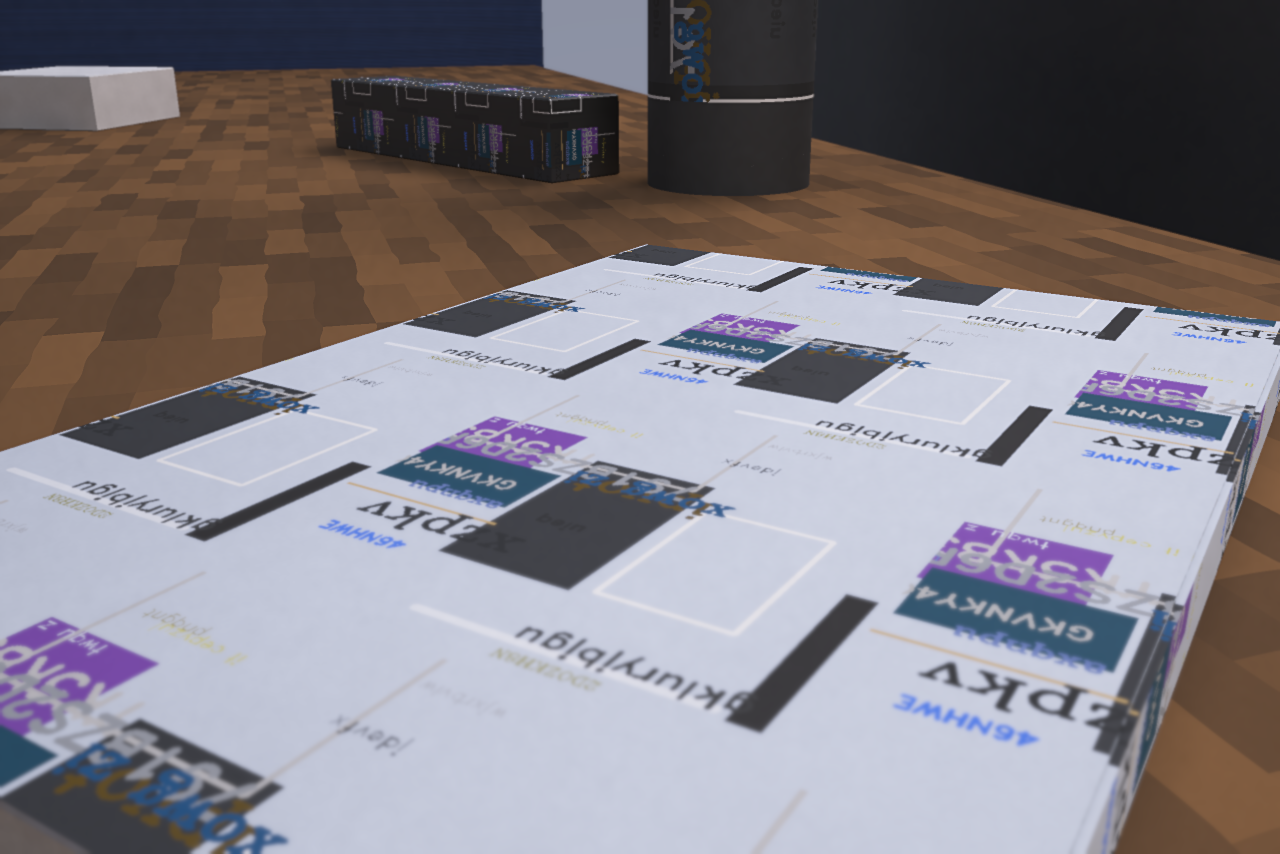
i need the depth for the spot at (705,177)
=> I'd estimate 52.2 cm.
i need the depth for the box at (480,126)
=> I'd estimate 58.7 cm.
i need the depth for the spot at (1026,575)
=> I'd estimate 14.7 cm.
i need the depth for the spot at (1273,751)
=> I'd estimate 13.9 cm.
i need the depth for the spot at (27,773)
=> I'd estimate 11.0 cm.
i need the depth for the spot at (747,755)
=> I'd estimate 11.2 cm.
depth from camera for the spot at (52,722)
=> It's roughly 11.7 cm from the lens.
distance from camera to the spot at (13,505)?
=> The camera is 16.7 cm from the spot at (13,505).
